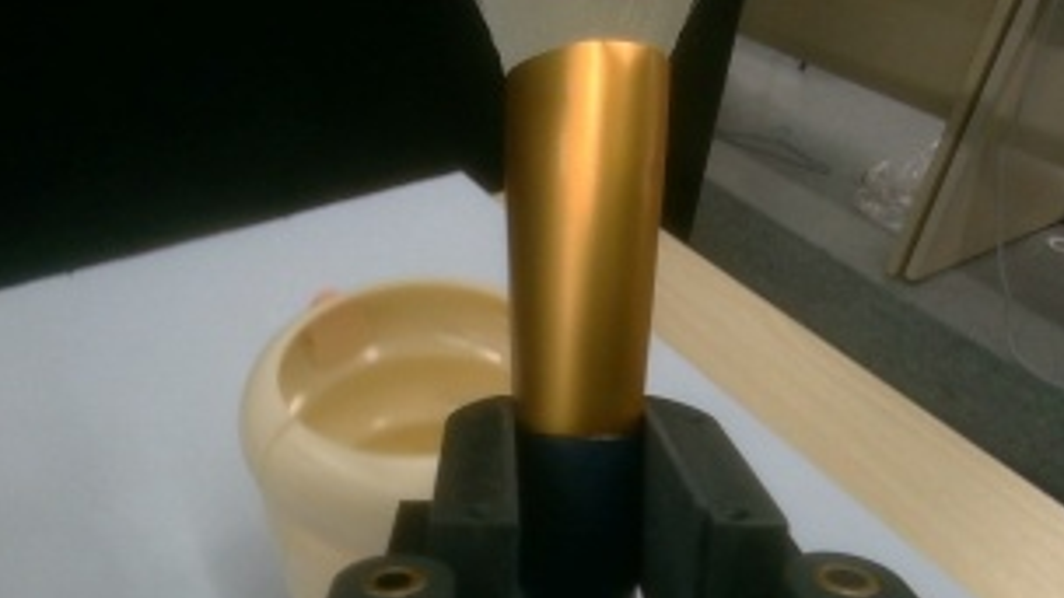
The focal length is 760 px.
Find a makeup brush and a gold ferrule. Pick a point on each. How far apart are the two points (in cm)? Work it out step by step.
Makeup brush: pixel (572, 302), depth ~ 8.3 cm
Gold ferrule: pixel (589, 92), depth ~ 7.8 cm
Offset across the image ~ 2.1 cm
Depth offset = 8.3 - 7.8 = 0.5 cm
Total distance = sqrt(offset across the image**2 + depth offset**2) = sqrt(2.1**2 + 0.5**2) = 2.2 cm
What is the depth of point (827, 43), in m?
1.594
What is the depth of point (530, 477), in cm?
8.7
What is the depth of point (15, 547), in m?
0.288
